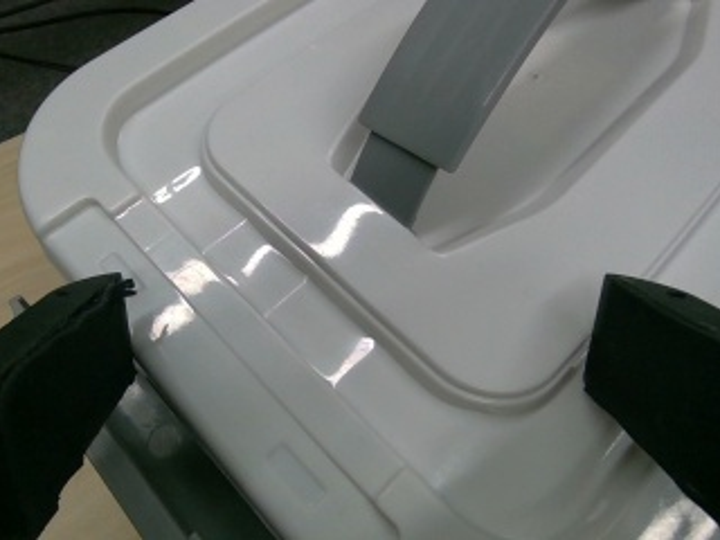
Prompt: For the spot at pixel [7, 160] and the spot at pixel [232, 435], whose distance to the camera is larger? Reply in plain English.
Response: Between the spot at pixel [232, 435] and the spot at pixel [7, 160], the one that lies farther from the camera is the spot at pixel [7, 160].

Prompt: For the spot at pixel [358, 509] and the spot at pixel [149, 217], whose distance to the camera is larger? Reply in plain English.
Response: Between the spot at pixel [149, 217] and the spot at pixel [358, 509], the one that lies farther from the camera is the spot at pixel [149, 217].

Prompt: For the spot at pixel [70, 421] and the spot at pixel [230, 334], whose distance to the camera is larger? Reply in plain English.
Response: Between the spot at pixel [230, 334] and the spot at pixel [70, 421], the one that lies farther from the camera is the spot at pixel [230, 334].

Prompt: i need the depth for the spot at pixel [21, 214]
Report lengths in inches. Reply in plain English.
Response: The spot at pixel [21, 214] appears at a camera distance of 9.7 inches.

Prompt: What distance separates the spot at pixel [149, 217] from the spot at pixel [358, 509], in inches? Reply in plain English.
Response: Between the spot at pixel [149, 217] and the spot at pixel [358, 509], the distance is 3.0 inches.

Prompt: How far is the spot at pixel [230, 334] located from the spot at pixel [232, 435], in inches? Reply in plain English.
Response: The segment joining the spot at pixel [230, 334] and the spot at pixel [232, 435] has a length of 0.8 inches.

